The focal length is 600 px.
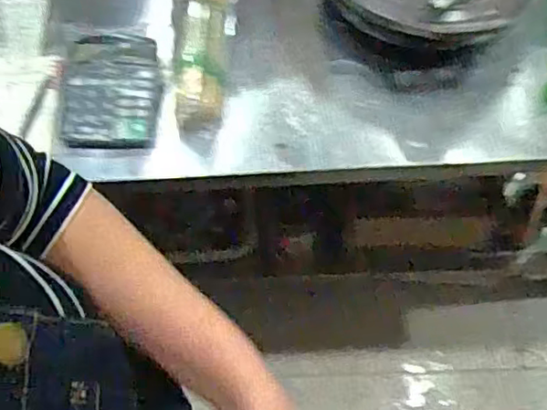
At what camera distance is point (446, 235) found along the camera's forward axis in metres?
1.182

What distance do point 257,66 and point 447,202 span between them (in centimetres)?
51.2

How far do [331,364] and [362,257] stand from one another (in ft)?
0.851

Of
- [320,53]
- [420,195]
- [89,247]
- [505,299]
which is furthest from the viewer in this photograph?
[505,299]

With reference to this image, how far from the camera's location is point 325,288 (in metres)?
1.260

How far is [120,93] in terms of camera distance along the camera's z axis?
2.430ft

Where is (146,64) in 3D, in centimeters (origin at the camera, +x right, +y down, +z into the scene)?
(-16.2, -17.9, 75.1)

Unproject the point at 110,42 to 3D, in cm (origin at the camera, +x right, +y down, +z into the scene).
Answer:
(-21.0, -20.9, 75.3)

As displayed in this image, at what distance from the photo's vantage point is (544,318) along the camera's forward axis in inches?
53.49

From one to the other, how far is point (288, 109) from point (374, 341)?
2.397ft

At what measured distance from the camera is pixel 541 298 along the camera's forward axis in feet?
4.470

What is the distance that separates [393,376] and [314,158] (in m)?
0.765

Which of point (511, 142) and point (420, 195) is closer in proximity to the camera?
point (511, 142)

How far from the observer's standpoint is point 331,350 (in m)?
1.319

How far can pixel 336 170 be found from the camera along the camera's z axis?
720 mm

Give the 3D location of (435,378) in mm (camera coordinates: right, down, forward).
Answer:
(348, 371, 1342)

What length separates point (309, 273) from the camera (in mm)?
1232

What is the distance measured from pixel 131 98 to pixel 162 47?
102mm

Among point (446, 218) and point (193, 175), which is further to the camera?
point (446, 218)

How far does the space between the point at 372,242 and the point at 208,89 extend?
576 mm

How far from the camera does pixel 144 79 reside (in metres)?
0.745

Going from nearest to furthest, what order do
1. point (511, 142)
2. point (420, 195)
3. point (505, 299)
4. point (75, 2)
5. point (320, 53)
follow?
1. point (511, 142)
2. point (320, 53)
3. point (75, 2)
4. point (420, 195)
5. point (505, 299)

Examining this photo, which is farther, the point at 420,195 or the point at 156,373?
the point at 420,195
